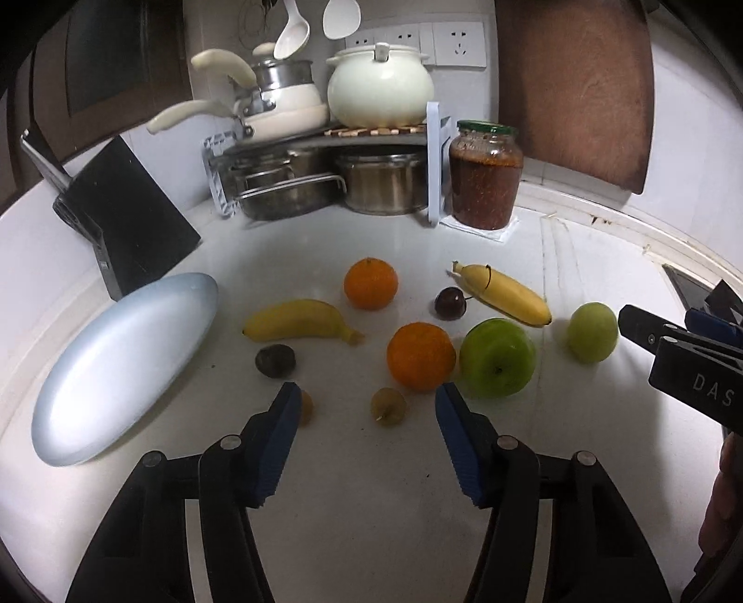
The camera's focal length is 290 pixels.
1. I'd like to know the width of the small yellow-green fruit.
1.0 inches
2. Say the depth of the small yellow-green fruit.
6.5 inches
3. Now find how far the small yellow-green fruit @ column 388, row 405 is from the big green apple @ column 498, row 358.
2.8 inches
